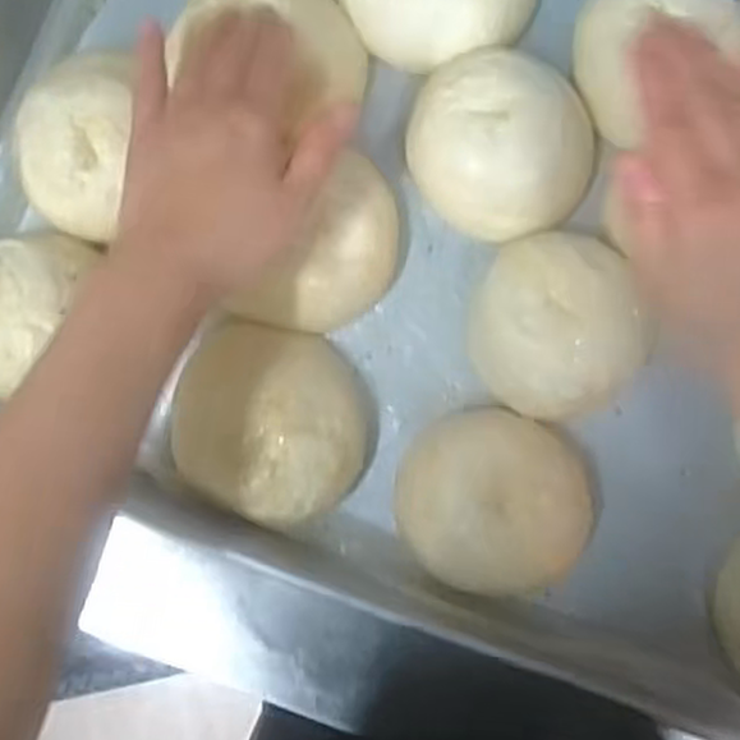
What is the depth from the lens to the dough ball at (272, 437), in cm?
48.0
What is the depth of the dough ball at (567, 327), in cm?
48.9
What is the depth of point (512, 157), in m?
0.474
